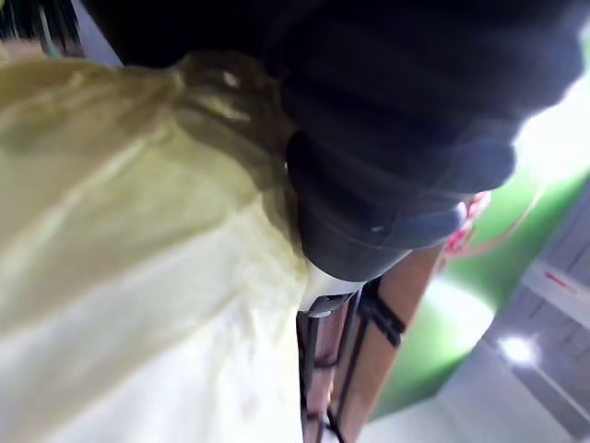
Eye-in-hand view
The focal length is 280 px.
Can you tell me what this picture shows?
It is a tilted, blurry close-up of a pale yellow crinkled sheet beside a dark ribbed part, with a green wall and a bright ceiling light in the background.

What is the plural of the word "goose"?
Geese

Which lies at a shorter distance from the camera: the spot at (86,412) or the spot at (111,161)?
The spot at (86,412)

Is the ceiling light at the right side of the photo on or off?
The light is on.

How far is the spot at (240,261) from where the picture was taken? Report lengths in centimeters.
10.2 cm

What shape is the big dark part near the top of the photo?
It is rounded and tube-like, with ridges around it.

